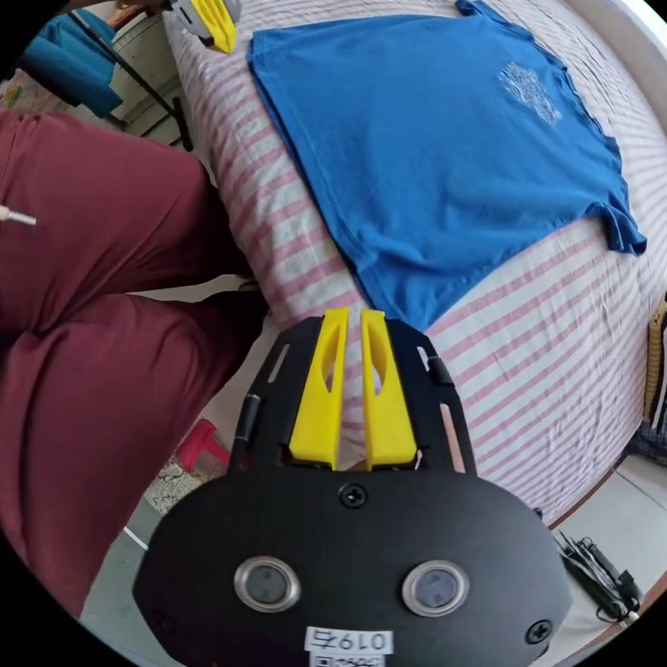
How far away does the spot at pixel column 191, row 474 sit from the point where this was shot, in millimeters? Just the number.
793
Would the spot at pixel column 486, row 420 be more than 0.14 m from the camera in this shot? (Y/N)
Y
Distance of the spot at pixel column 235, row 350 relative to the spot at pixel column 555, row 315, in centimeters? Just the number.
61.9
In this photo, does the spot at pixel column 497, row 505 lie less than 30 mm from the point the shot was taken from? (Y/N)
N
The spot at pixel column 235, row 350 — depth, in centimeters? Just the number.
49.6
